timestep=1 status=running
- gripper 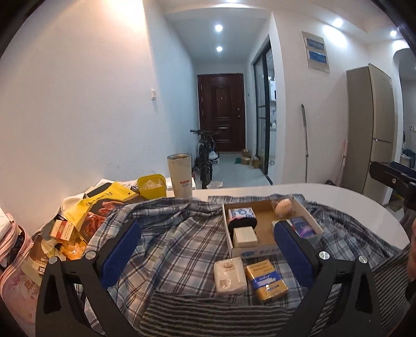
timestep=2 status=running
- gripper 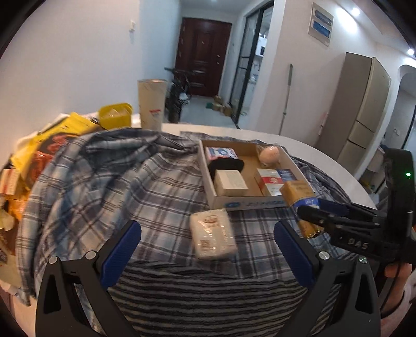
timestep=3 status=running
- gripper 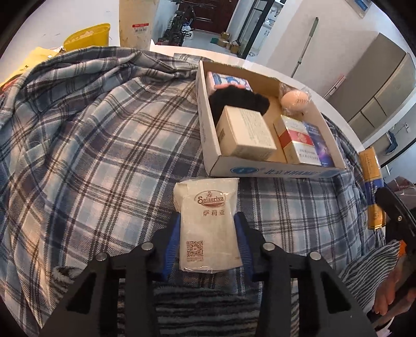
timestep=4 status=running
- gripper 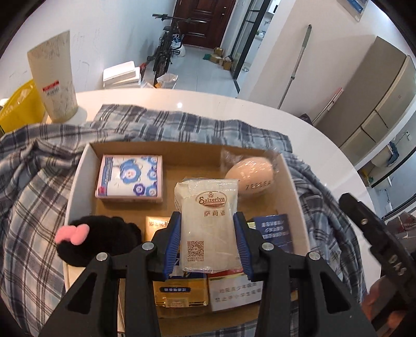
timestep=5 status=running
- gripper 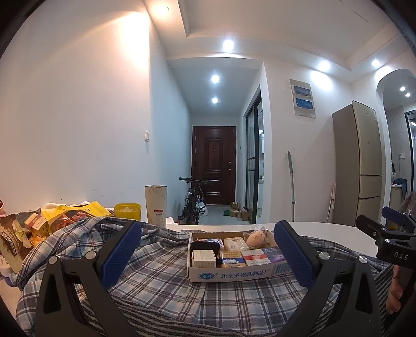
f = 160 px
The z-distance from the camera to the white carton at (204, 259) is eleven inches.
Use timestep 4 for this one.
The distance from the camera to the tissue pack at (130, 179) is six inches.
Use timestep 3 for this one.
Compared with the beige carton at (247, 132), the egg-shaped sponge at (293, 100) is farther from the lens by four inches.
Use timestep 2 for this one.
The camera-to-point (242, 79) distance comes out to ninety-two inches.
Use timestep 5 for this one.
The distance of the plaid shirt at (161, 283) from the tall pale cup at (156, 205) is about twelve inches.
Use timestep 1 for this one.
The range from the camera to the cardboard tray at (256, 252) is twelve inches.
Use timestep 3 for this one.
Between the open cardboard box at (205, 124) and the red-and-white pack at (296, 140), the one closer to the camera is the open cardboard box.
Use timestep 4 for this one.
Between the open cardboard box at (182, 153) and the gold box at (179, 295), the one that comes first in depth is the gold box.
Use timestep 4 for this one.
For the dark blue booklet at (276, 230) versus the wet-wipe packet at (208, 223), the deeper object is the dark blue booklet.
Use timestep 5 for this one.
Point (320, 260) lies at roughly two inches from the camera.
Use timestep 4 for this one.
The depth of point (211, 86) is seventy-two inches.
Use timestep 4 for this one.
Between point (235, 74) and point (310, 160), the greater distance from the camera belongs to point (235, 74).
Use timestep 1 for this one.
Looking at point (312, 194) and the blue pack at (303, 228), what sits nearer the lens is the blue pack at (303, 228).
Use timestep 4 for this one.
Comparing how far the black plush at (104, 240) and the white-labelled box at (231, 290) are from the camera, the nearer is the black plush.
